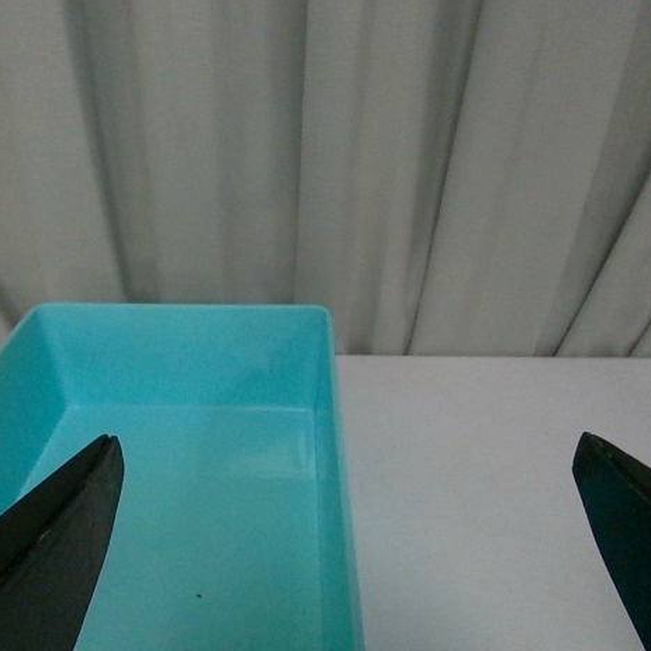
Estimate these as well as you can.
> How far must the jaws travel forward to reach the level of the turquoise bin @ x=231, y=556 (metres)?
0.164
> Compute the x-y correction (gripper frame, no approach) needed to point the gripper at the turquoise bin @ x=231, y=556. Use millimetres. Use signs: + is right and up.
[-47, -248]
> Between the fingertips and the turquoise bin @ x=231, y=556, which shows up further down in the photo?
the turquoise bin @ x=231, y=556
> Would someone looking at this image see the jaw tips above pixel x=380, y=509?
yes
